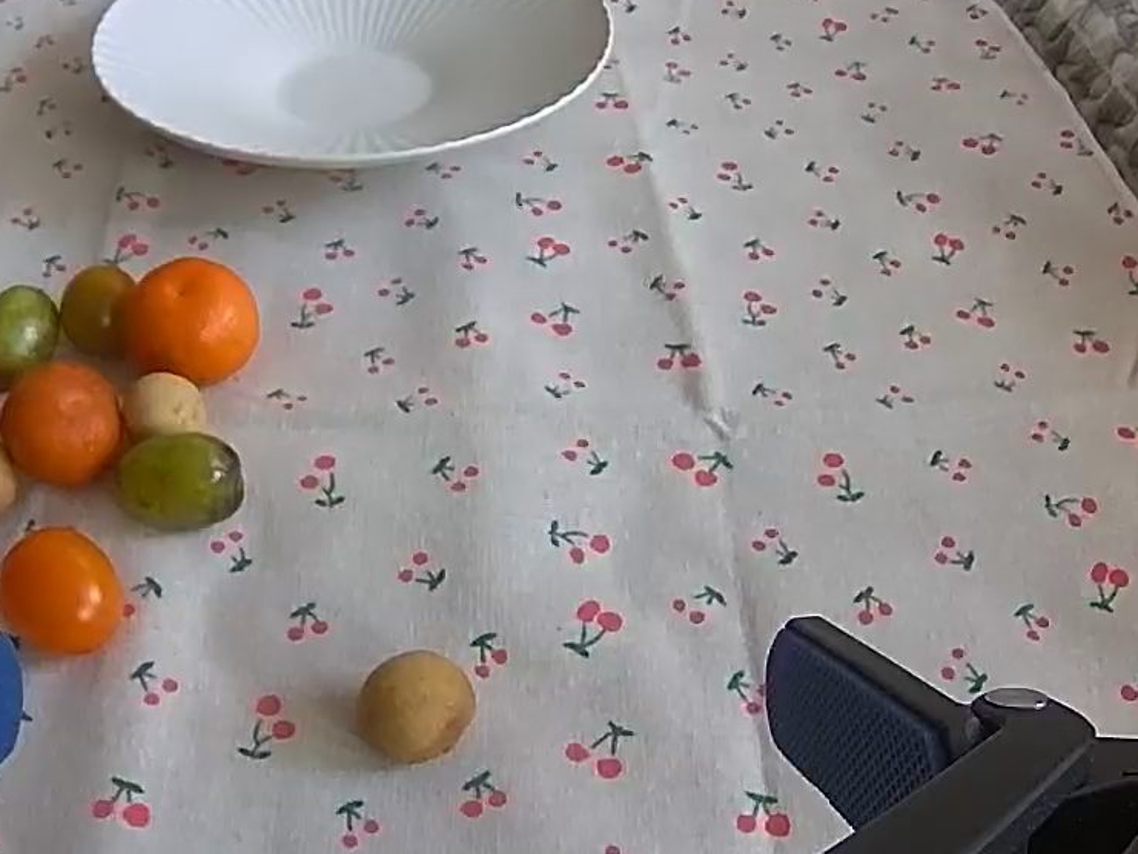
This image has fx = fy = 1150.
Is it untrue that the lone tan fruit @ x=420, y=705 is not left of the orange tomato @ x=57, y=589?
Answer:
No.
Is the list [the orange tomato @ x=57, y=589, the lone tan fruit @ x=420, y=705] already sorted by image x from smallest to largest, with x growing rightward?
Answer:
Yes.
